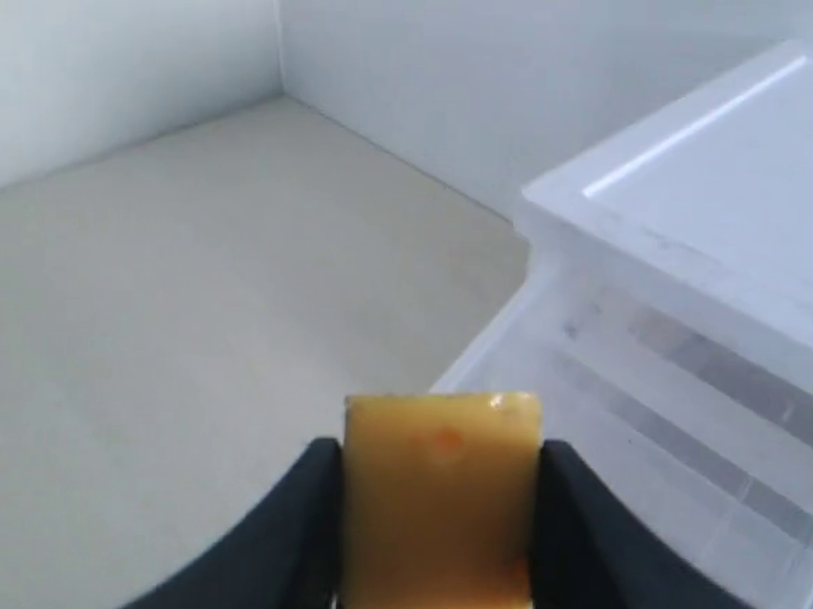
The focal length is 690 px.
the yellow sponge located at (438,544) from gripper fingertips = 0.5 inches
